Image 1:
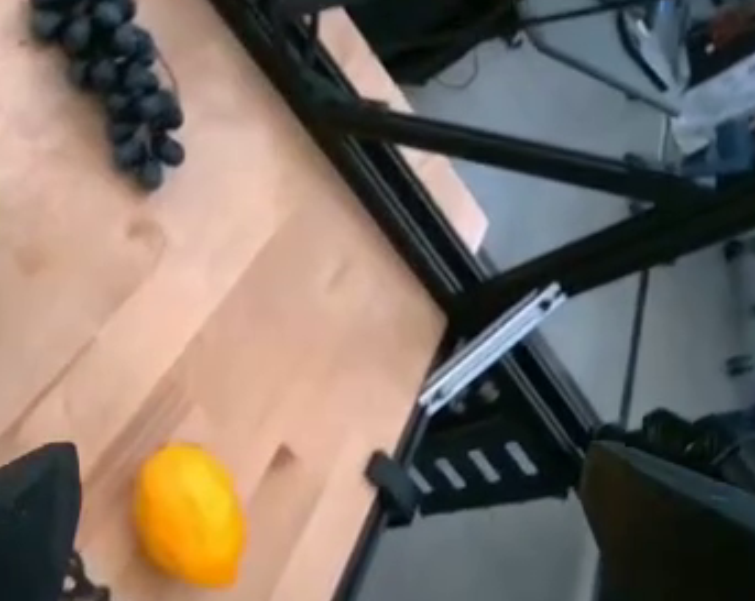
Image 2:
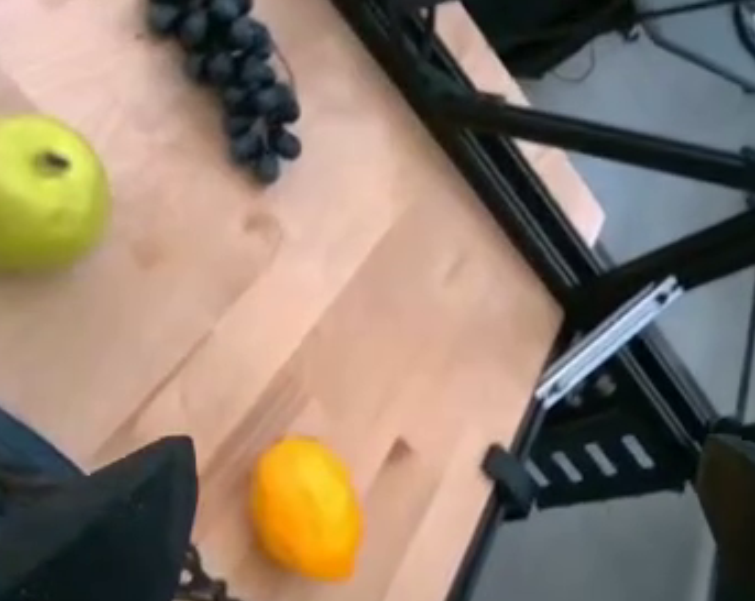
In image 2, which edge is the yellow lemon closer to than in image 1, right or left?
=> Right.
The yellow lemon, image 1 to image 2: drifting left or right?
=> Right.
